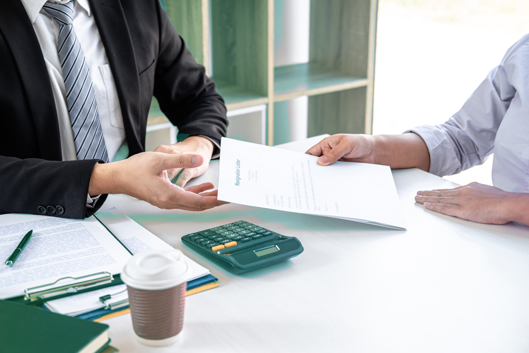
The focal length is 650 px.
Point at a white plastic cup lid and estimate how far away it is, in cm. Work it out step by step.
Pixel: (156, 270)
Edges: (121, 273), (190, 266)
Apparent span = √((190 − 121)² + (273 − 266)²) = 69 px
Actual span ≈ 7.5 cm
Depth = focal length × actual span ÷ apparent span = 650 × 7.5 ÷ 69 = 70.7 cm
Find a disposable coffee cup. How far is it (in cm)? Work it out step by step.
Pixel: (157, 295)
Edges: (156, 250), (157, 345)
Apparent span = √((157 − 156)² + (345 − 250)²) = 95 px
Actual span ≈ 10.6 cm
Depth = focal length × actual span ÷ apparent span = 650 × 10.6 ÷ 95 = 72.5 cm
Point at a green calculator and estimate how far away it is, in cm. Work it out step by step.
Pixel: (242, 246)
Edges: (182, 242), (302, 249)
Apparent span = √((302 − 182)² + (249 − 242)²) = 120 px
Actual span ≈ 17.3 cm
Depth = focal length × actual span ÷ apparent span = 650 × 17.3 ÷ 120 = 93.7 cm
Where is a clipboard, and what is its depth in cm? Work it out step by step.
Pixel: (67, 288)
Edges: (3, 299), (120, 277)
Apparent span = √((120 − 3)² + (299 − 277)²) = 119 px
Actual span ≈ 15.0 cm
Depth = focal length × actual span ÷ apparent span = 650 × 15.0 ÷ 119 = 81.9 cm
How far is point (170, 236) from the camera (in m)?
1.013
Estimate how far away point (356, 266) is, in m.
0.917
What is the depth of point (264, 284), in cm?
87.1
